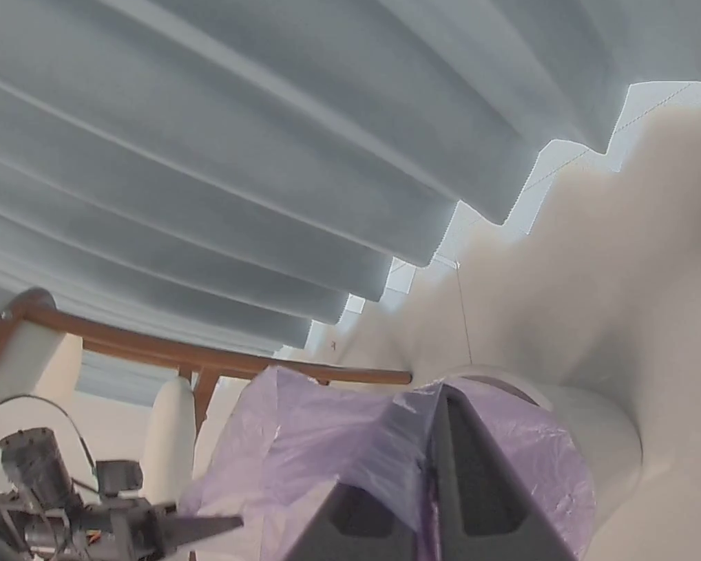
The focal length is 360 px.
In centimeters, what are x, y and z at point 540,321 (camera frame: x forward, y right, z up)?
(51.4, 29.6, -7.4)

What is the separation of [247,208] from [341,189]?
0.198 m

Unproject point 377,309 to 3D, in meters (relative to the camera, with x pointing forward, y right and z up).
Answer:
(0.899, 0.065, -0.073)

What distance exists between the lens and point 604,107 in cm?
37.8

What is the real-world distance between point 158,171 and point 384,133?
410mm

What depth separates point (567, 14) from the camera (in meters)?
0.295

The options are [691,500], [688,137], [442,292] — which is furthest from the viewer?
[442,292]

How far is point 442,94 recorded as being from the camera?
42.8cm

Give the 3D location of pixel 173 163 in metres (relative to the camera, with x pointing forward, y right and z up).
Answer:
(0.479, -0.257, 0.155)

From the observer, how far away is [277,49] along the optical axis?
1.105 feet

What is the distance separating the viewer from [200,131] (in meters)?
0.470

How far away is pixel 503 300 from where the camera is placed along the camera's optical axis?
1.929 ft

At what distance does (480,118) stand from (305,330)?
0.841 m

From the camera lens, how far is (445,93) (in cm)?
42.8

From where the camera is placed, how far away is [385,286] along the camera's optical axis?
2.776 feet

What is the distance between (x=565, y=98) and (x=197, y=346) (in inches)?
24.81

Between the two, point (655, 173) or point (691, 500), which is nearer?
point (691, 500)

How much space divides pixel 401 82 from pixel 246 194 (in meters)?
0.281

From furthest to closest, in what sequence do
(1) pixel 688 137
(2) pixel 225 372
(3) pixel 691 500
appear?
(2) pixel 225 372 > (1) pixel 688 137 > (3) pixel 691 500

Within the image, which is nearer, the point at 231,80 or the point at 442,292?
the point at 231,80

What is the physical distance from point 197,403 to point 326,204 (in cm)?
38.6

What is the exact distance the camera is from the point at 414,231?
67.3 centimetres

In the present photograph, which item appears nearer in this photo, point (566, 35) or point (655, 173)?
point (566, 35)
